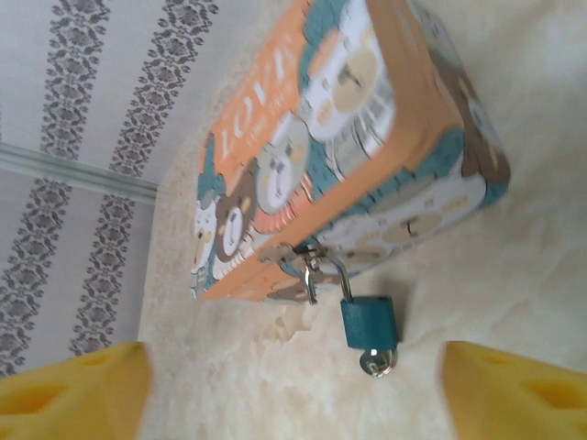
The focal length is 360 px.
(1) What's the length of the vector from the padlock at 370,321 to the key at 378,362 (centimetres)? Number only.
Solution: 2.5
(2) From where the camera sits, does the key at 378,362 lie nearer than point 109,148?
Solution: Yes
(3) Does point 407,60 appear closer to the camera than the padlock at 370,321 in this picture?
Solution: Yes
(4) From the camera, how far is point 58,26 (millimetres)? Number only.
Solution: 537
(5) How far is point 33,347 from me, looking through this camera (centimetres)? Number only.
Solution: 63.7
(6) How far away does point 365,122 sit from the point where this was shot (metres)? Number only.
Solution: 0.116
